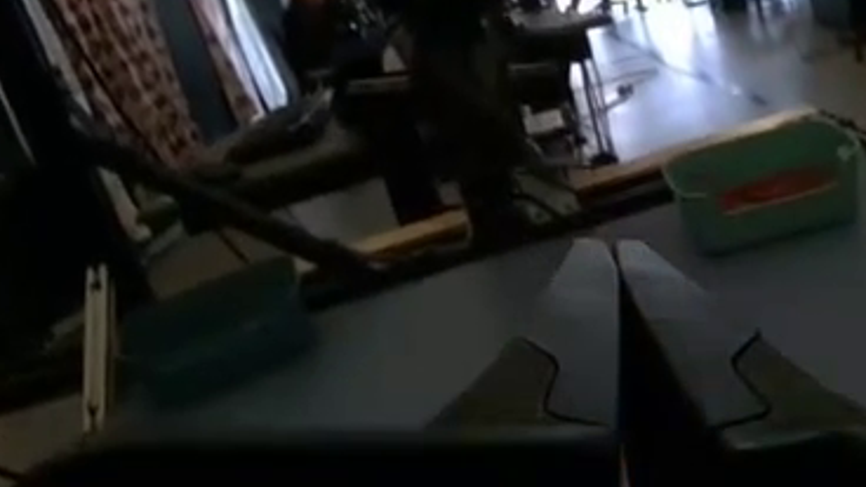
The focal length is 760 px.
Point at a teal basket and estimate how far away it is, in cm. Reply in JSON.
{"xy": [742, 175], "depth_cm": 70.0}
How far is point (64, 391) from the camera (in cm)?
74.0
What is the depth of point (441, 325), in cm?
63.9
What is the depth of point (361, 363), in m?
0.61
